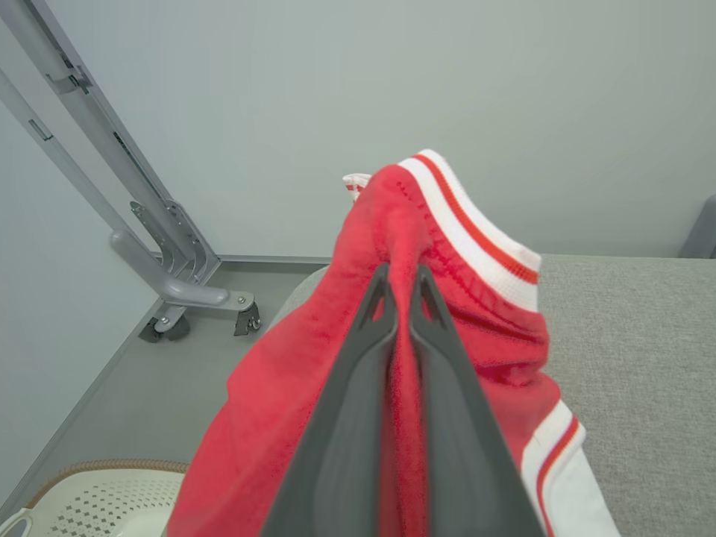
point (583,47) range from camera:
396 mm
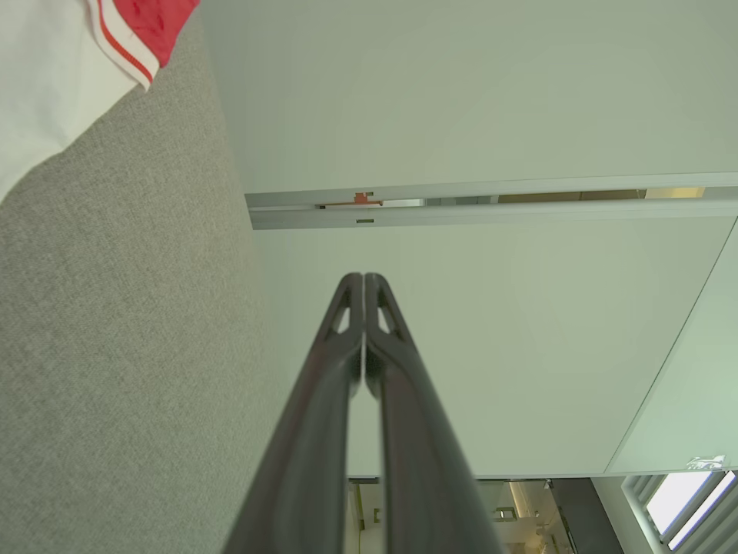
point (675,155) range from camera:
693 mm
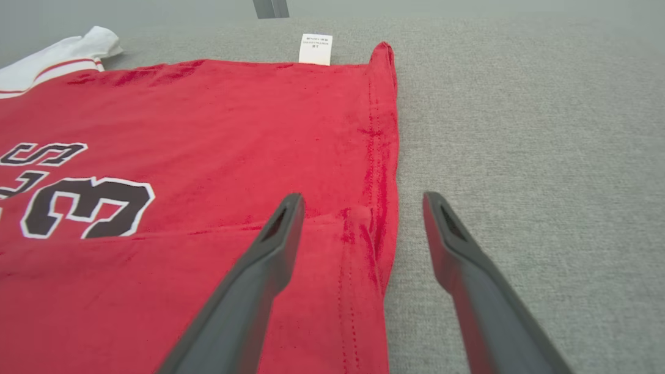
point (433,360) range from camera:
125 mm
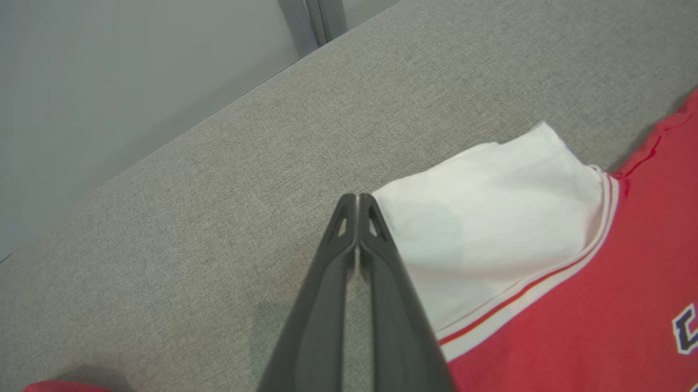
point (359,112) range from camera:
205 mm
